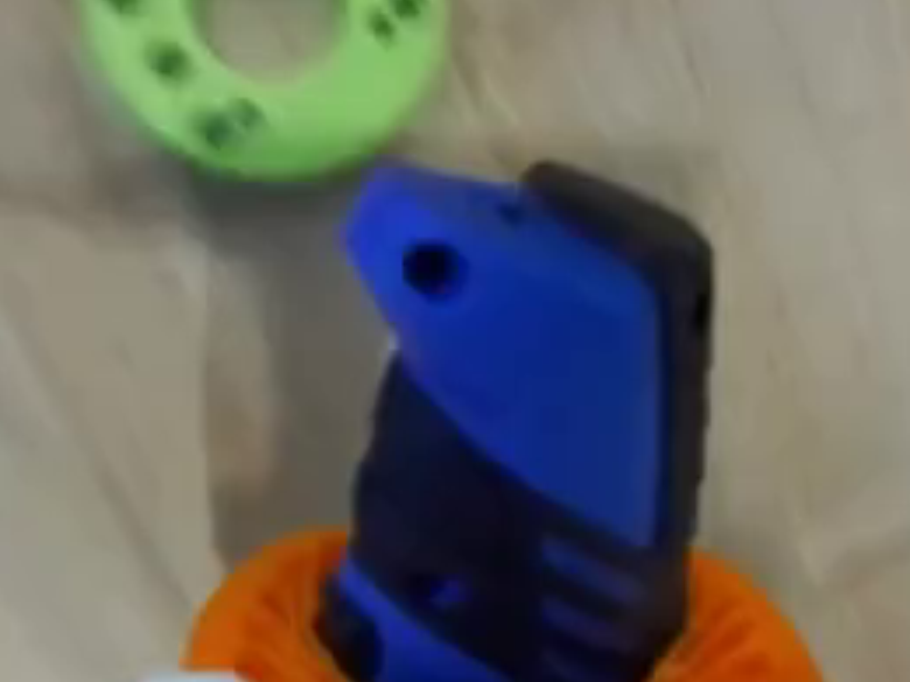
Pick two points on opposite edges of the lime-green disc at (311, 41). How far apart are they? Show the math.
Real size ≈ 8.7 cm
Edge pixels: (85, 41), (446, 41)
Size in the image = 446 − 85 = 361 px
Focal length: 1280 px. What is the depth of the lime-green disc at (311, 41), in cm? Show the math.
Depth = focal length × real size ÷ size in the image = 1280 × 8.7 ÷ 361 = 30.8 cm
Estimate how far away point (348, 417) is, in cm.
36.3
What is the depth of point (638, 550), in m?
0.163
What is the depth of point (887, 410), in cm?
40.2
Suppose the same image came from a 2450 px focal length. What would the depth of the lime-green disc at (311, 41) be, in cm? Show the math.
Depth = focal length × real size ÷ size in the image = 2450 × 8.7 ÷ 361 = 59.0 cm
